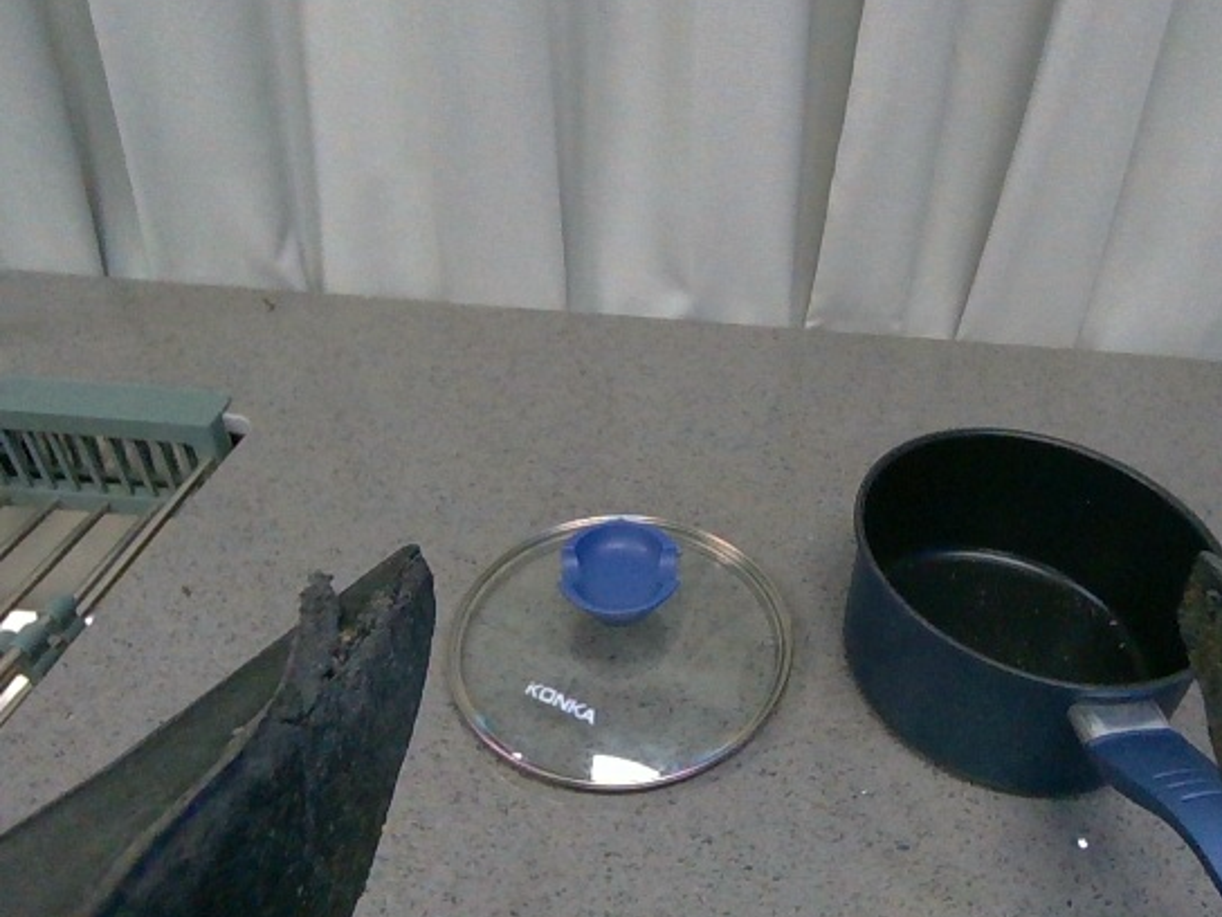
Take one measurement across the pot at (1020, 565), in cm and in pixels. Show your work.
Actual size ≈ 15.3 cm
Edge pixels: (1025, 794), (1185, 508)
Apparent size = √((1185 - 1025)² + (794 - 508)²) = 328 px
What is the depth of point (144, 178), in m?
0.684
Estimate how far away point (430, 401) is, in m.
0.618
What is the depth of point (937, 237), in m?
0.696
